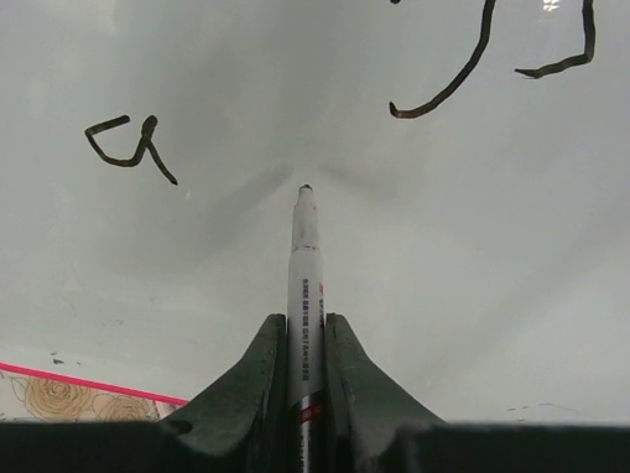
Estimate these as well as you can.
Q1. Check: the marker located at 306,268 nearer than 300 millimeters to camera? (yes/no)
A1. Yes.

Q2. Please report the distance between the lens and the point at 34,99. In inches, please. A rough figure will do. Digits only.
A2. 7

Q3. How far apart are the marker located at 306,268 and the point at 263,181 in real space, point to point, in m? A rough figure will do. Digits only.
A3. 0.05

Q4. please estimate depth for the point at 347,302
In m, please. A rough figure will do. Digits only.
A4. 0.24

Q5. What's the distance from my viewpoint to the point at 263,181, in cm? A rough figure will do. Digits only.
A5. 19

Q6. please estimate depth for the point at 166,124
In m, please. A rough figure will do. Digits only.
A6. 0.18

